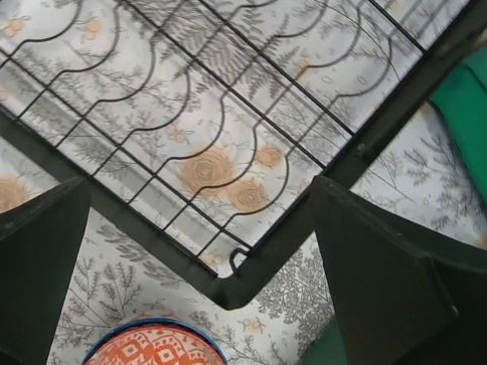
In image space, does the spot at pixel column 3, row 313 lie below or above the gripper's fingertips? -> The spot at pixel column 3, row 313 appears below the gripper's fingertips in the shot.
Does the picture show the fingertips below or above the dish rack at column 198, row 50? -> In the picture, the fingertips are below the dish rack at column 198, row 50.
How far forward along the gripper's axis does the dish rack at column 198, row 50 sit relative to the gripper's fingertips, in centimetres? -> Looks like 18.4 centimetres.
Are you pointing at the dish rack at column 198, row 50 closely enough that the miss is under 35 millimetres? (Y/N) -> N
